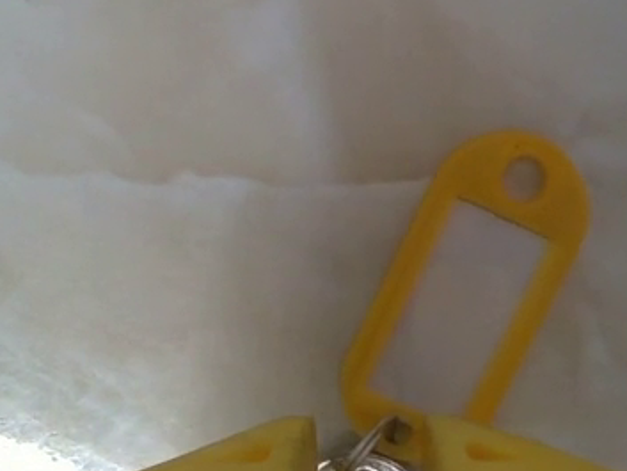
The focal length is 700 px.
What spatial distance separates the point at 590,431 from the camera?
3.96 inches

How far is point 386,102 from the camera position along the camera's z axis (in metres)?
0.093

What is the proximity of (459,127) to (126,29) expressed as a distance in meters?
0.046

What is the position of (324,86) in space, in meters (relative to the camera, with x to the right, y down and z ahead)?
(0.002, -0.020, 0.093)

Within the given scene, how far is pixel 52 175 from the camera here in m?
0.098

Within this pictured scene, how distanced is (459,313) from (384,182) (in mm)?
21

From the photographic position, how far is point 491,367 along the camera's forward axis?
0.326 feet

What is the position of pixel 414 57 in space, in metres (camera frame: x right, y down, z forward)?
(0.014, -0.024, 0.092)

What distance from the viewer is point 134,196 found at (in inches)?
3.86

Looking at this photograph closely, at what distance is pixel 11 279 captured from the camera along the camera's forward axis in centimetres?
10.2

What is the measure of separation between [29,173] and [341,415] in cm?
5.5

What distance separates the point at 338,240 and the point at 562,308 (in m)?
0.033

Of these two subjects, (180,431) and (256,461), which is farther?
(180,431)

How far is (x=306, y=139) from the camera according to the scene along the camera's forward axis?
95 mm

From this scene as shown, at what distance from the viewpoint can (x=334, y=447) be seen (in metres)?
0.103
